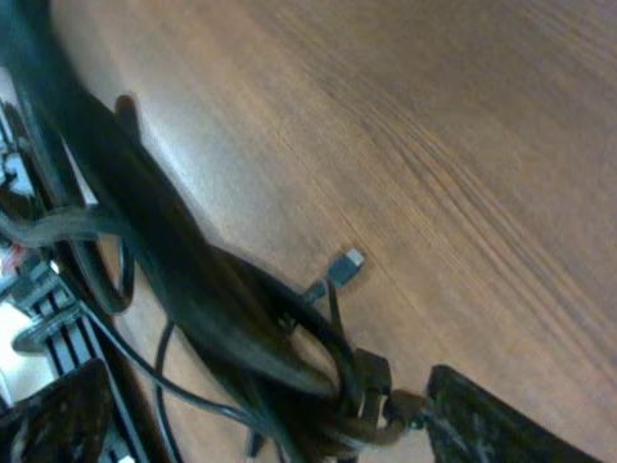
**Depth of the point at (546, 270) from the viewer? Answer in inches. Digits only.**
13

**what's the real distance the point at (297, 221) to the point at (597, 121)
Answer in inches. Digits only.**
10

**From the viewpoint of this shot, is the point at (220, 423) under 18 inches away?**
Yes

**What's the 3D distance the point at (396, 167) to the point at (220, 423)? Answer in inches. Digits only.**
11

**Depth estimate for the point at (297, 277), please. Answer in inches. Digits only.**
15

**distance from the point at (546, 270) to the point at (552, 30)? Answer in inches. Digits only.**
8

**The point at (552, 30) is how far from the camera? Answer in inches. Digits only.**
15

